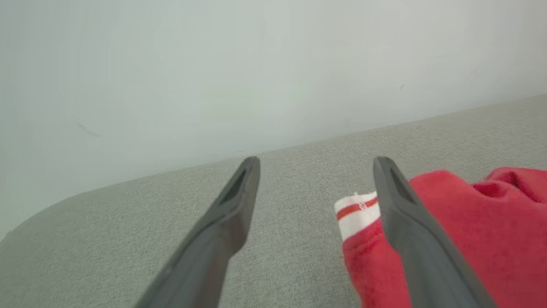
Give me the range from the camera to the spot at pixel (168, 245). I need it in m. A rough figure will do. About 0.27 m from the camera.
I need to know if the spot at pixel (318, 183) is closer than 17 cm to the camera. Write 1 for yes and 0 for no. 0
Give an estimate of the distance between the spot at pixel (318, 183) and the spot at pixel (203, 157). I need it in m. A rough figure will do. That's roughly 0.29 m.
